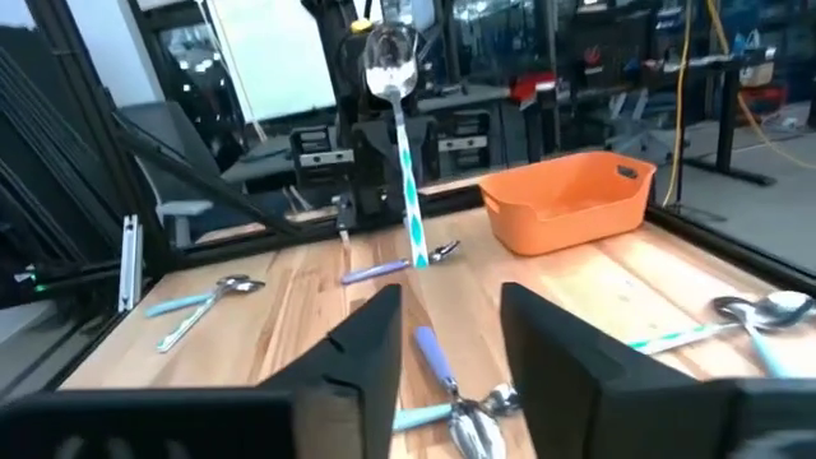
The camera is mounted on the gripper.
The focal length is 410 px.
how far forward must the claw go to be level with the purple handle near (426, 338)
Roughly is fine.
~24 cm
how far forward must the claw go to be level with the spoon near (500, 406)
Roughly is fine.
~15 cm
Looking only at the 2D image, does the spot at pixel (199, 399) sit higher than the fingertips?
no
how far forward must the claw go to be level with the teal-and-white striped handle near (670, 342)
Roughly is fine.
~19 cm
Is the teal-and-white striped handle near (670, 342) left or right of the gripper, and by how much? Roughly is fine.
20 cm right
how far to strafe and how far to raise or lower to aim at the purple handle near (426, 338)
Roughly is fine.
0 cm left, 18 cm down
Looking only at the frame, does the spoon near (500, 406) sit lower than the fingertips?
yes
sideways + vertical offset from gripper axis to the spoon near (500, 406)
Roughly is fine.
5 cm right, 18 cm down
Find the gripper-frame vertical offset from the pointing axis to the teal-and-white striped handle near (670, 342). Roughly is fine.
15 cm down
